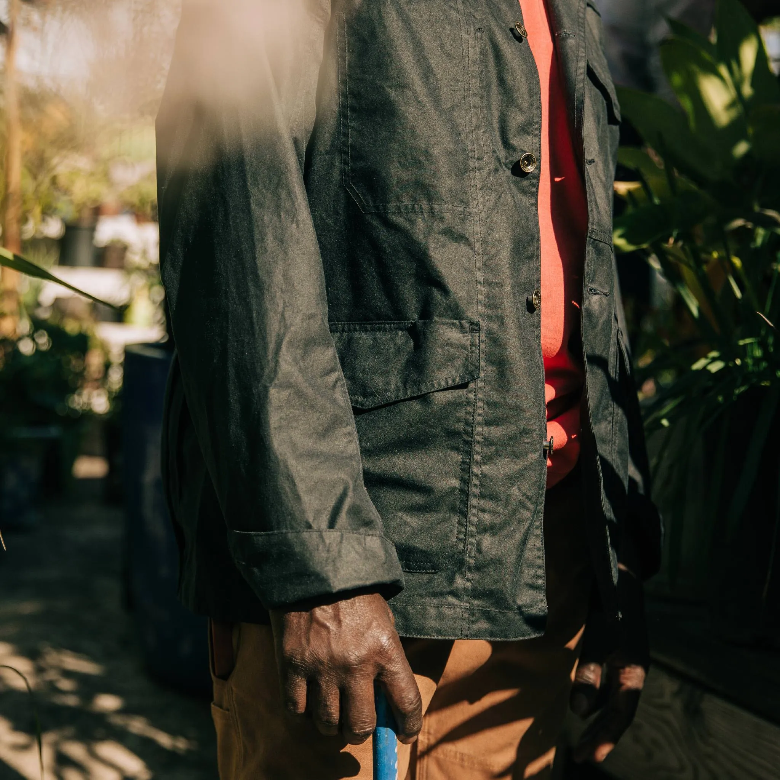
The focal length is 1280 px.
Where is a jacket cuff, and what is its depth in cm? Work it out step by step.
Location: (314, 563)
Opposite edges: (235, 561), (399, 565)
Size in pixels = √((399 − 235)² + (565 − 561)²) = 164 px
Physical size ≈ 13.0 cm
Depth = focal length × physical size ÷ size in pixels = 1280 × 13.0 ÷ 164 = 101.5 cm
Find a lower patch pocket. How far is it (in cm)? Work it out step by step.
Location: (415, 427)
Opposite edges: (403, 322), (431, 570)
Size in pixels = √((431 − 403)² + (570 − 322)²) = 250 px
Physical size ≈ 21.5 cm
Depth = focal length × physical size ÷ size in pixels = 1280 × 21.5 ÷ 250 = 110.1 cm
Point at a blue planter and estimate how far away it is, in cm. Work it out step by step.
Location: (154, 533)
Opposite edges: (133, 346), (173, 686)
Size in pixels = √((173 − 133)² + (686 − 346)²) = 342 px
Physical size ≈ 62.1 cm
Depth = focal length × physical size ÷ size in pixels = 1280 × 62.1 ÷ 342 = 232.4 cm
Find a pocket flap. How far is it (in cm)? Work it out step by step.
Location: (405, 357)
Opposite edges: (341, 365), (478, 349)
Size in pixels = √((478 − 341)² + (365 − 349)²) = 138 px
Physical size ≈ 11.8 cm
Depth = focal length × physical size ÷ size in pixels = 1280 × 11.8 ÷ 138 = 109.4 cm
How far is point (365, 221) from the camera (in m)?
1.103
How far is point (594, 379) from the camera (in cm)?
123.2
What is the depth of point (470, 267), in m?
1.115
